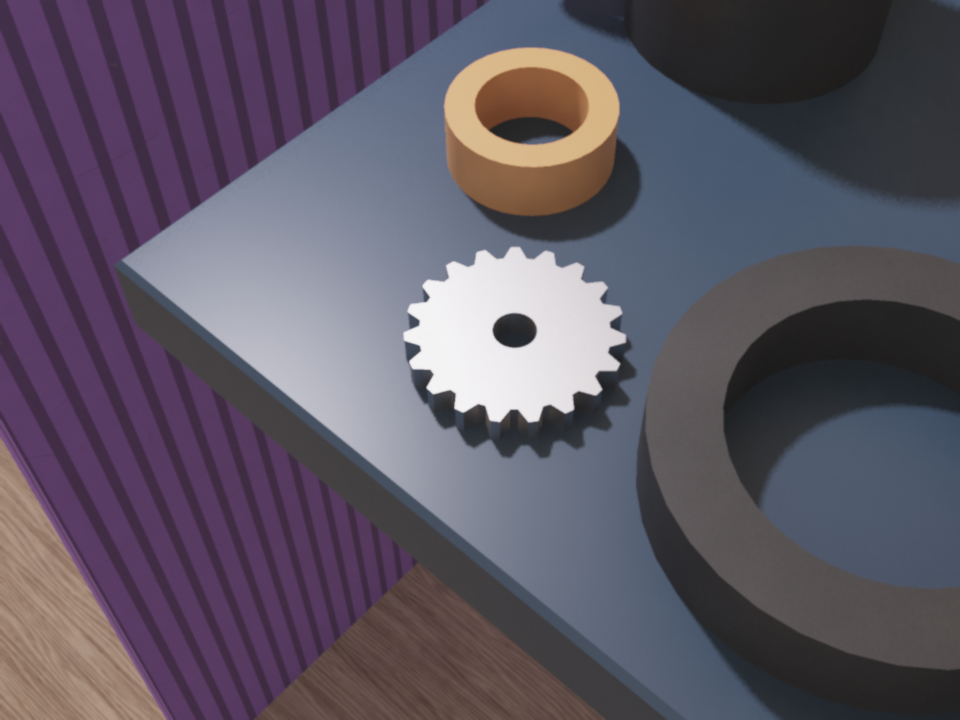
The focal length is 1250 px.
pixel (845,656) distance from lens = 24.7 cm
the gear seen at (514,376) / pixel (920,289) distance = 10.0 cm
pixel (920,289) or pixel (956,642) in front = pixel (956,642)
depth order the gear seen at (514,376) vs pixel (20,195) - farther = pixel (20,195)
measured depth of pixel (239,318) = 32.9 cm
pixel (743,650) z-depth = 26.8 cm
